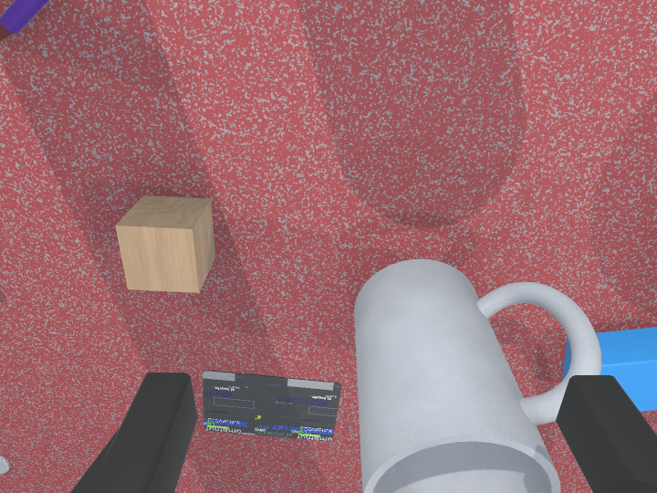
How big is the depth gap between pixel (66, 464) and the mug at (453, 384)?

16.5cm

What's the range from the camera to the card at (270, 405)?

30.0cm

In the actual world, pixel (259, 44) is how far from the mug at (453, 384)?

15.7cm

